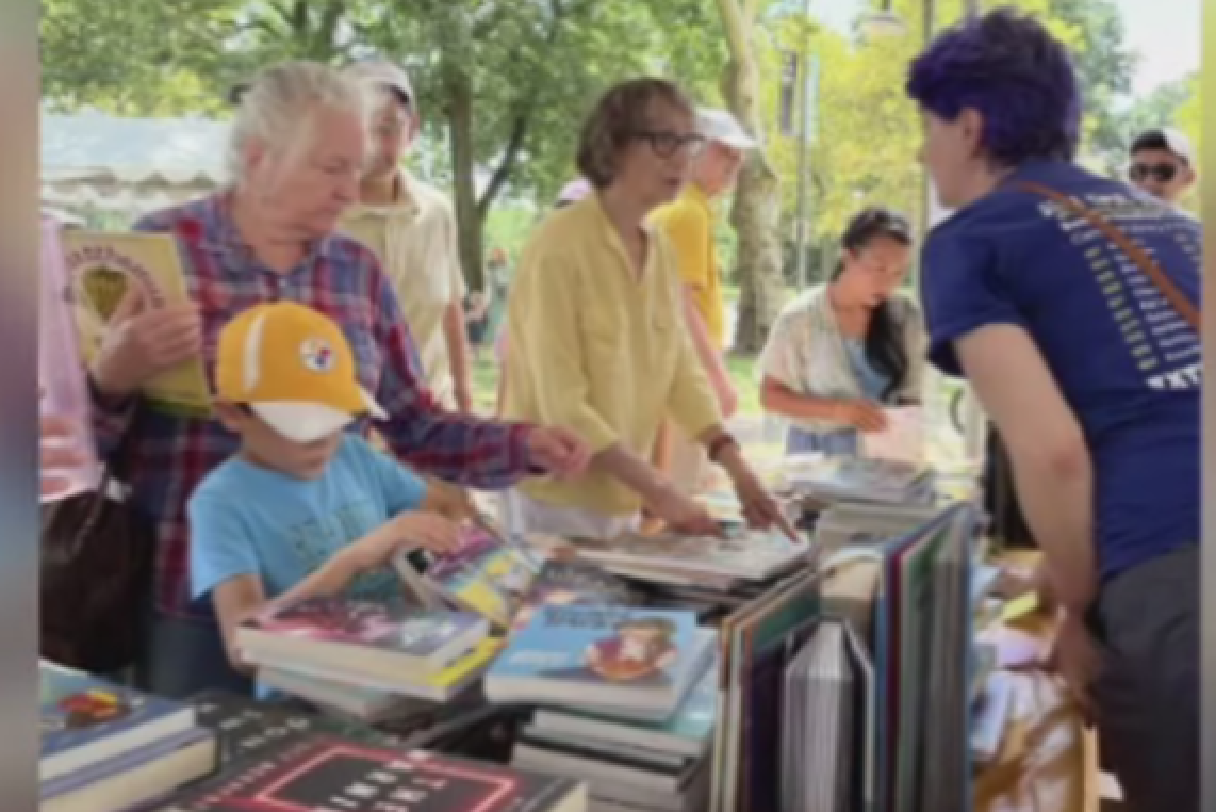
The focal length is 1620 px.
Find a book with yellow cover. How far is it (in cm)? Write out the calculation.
Pixel: (124, 293)
Endpoints: (90, 231), (196, 416)
Apparent size = √((196 - 90)² + (416 - 231)²) = 213 px
Physical size ≈ 26.2 cm
Distance from the camera = focal length × physical size / apparent size = 1620 × 26.2 / 213 = 199.3 cm
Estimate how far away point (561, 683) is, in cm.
149.9
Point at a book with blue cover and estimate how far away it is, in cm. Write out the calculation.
Pixel: (603, 659)
Endpoints: (486, 674), (712, 653)
Apparent size = √((712 - 486)² + (674 - 653)²) = 227 px
Physical size ≈ 21.8 cm
Distance from the camera = focal length × physical size / apparent size = 1620 × 21.8 / 227 = 155.6 cm
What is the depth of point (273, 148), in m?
2.21
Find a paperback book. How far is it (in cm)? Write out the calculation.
Pixel: (360, 638)
Endpoints: (237, 636), (482, 638)
Apparent size = √((482 - 237)² + (638 - 636)²) = 245 px
Physical size ≈ 24.1 cm
Distance from the camera = focal length × physical size / apparent size = 1620 × 24.1 / 245 = 159.4 cm
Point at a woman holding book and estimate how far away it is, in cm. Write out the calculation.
Pixel: (269, 267)
Endpoints: (196, 687), (339, 73)
Apparent size = √((339 - 196)² + (687 - 73)²) = 630 px
Physical size ≈ 86.4 cm
Distance from the camera = focal length × physical size / apparent size = 1620 × 86.4 / 630 = 222.2 cm
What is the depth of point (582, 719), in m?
1.50
